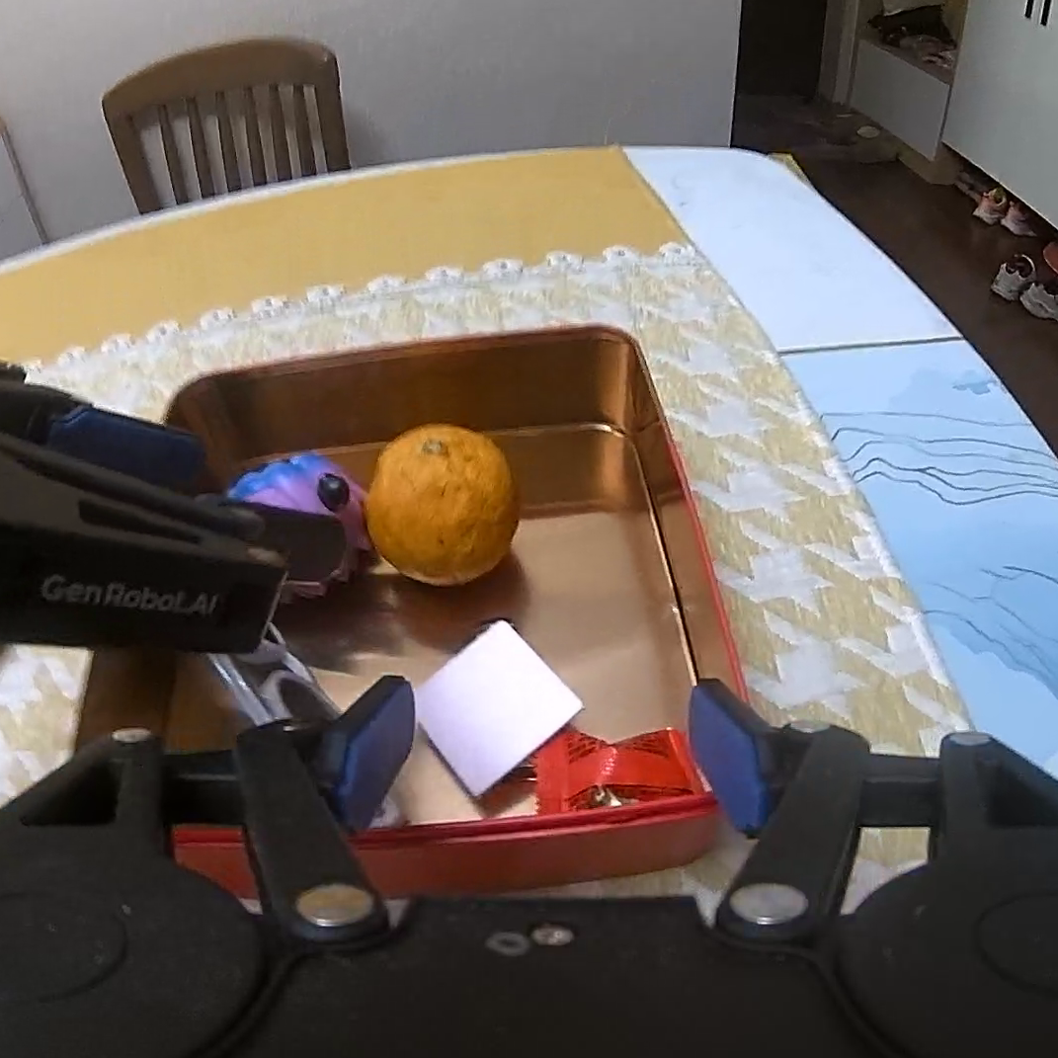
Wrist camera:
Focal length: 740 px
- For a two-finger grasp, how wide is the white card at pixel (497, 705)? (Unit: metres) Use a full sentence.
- For the white card at pixel (497, 705), the width is 0.043 m.
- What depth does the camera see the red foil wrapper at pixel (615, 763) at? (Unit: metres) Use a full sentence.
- In this image, the depth of the red foil wrapper at pixel (615, 763) is roughly 0.194 m.
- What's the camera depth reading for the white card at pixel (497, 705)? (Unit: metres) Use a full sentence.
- The distance between the camera and the white card at pixel (497, 705) comes out to 0.214 m.
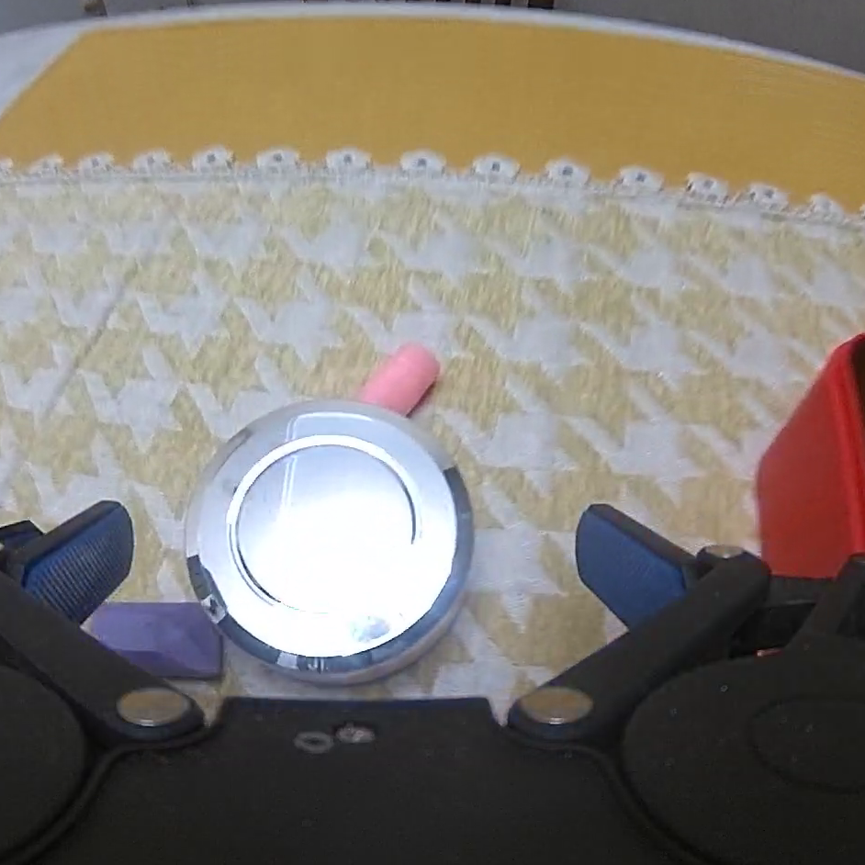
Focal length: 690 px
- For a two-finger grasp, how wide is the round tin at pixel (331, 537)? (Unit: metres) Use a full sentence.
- For the round tin at pixel (331, 537), the width is 0.076 m.
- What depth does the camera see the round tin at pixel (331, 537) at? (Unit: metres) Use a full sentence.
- In this image, the depth of the round tin at pixel (331, 537) is roughly 0.169 m.
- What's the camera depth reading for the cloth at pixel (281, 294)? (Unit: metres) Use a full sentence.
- The distance between the camera and the cloth at pixel (281, 294) comes out to 0.272 m.
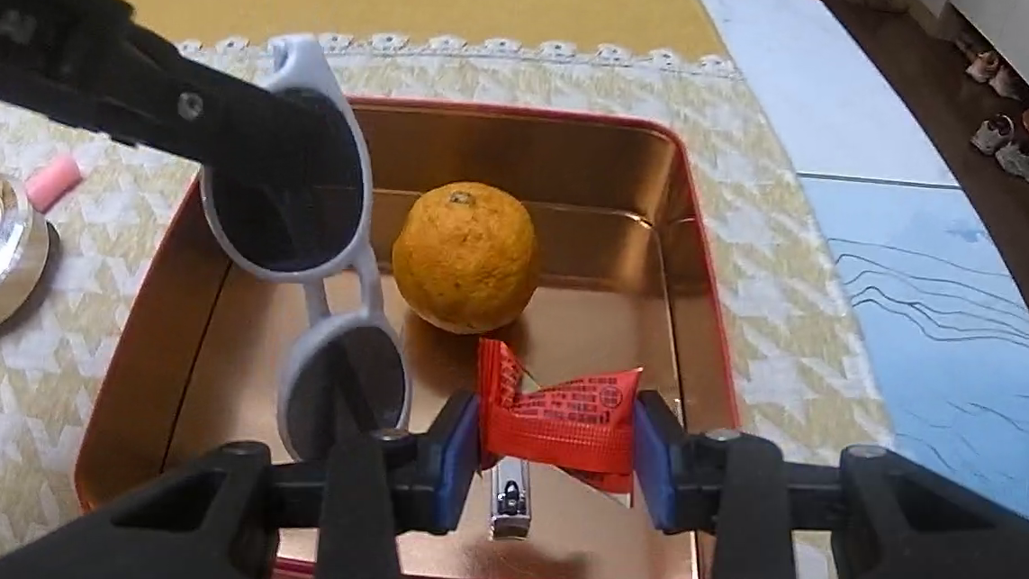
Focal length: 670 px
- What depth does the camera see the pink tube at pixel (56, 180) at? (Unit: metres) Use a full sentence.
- In this image, the depth of the pink tube at pixel (56, 180) is roughly 0.277 m.
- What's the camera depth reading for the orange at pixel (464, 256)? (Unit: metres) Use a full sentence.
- The distance between the camera and the orange at pixel (464, 256) comes out to 0.217 m.
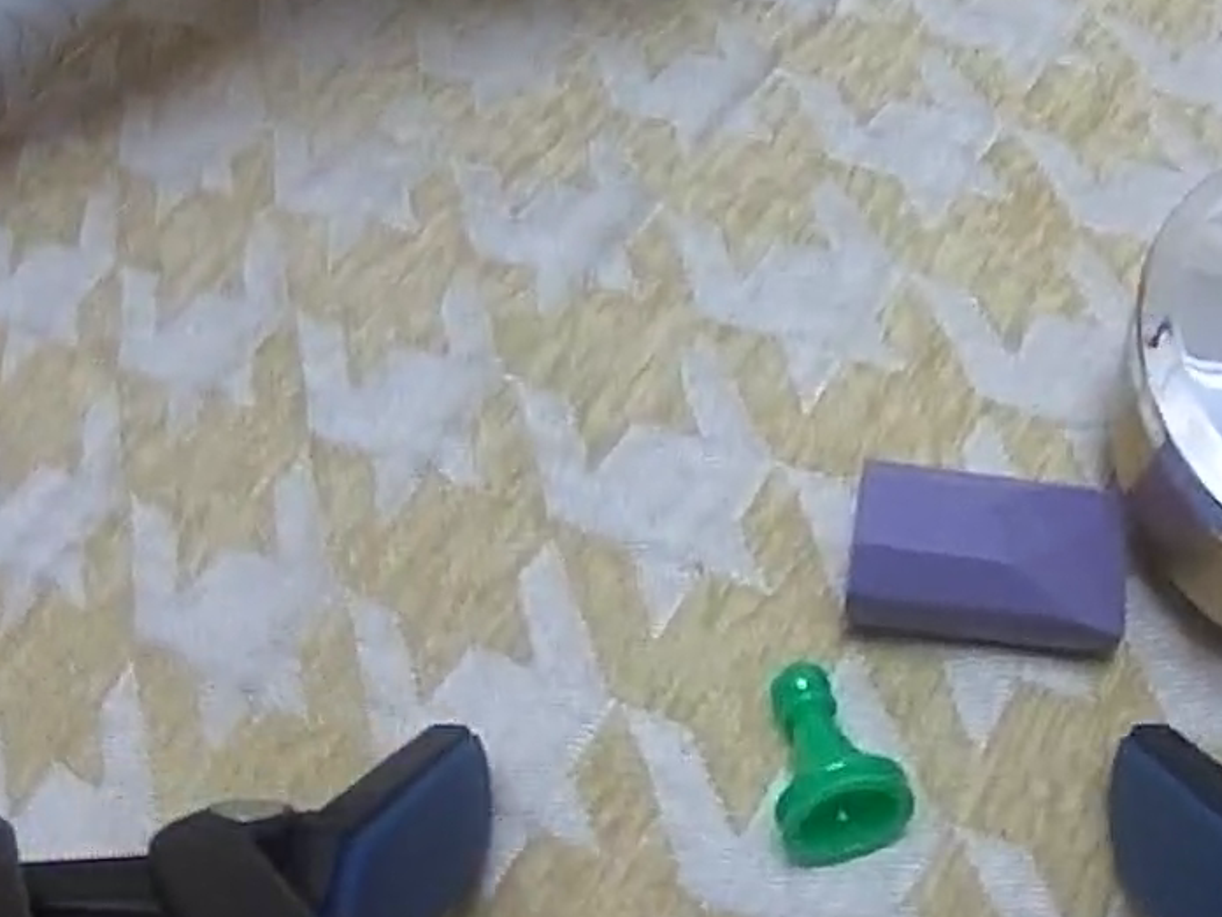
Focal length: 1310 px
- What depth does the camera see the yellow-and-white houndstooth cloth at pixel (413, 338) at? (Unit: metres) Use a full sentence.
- In this image, the depth of the yellow-and-white houndstooth cloth at pixel (413, 338) is roughly 0.210 m.
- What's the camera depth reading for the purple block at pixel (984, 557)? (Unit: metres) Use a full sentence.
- The distance between the camera and the purple block at pixel (984, 557) comes out to 0.167 m.
